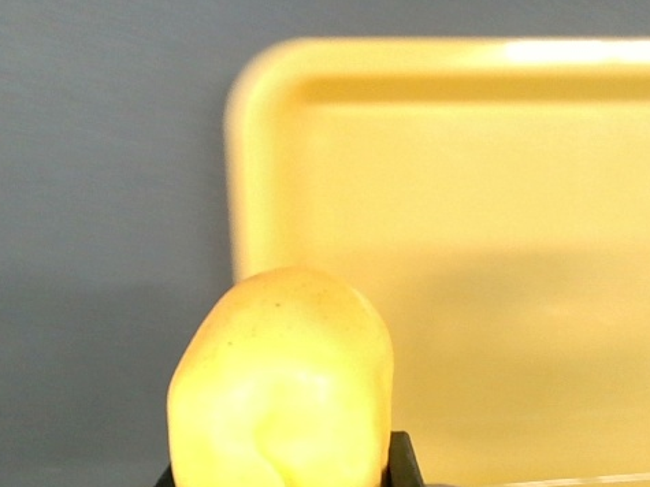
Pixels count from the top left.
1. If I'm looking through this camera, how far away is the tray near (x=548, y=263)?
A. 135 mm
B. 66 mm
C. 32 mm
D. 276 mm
D. 276 mm
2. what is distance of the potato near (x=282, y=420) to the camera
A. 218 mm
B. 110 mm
B. 110 mm
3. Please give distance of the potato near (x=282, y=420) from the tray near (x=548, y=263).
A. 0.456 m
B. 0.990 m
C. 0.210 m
C. 0.210 m
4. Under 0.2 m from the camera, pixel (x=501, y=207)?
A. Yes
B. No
B. No
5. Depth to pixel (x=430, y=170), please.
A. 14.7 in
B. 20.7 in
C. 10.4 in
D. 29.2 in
C. 10.4 in
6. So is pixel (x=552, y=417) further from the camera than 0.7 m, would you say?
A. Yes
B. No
B. No
